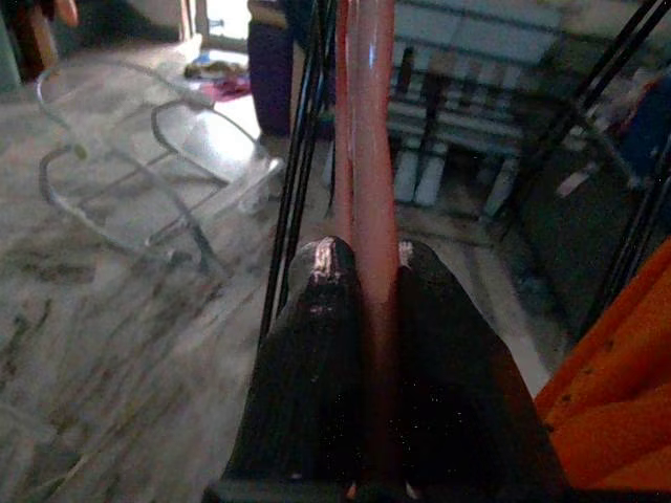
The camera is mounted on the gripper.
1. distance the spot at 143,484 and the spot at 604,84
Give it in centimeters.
118.8 centimeters
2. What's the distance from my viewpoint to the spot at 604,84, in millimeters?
904 millimeters
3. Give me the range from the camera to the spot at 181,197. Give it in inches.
51.1 inches
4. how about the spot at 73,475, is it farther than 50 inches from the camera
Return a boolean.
false
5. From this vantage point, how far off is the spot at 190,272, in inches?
42.4 inches
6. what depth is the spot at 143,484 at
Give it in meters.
0.712 meters
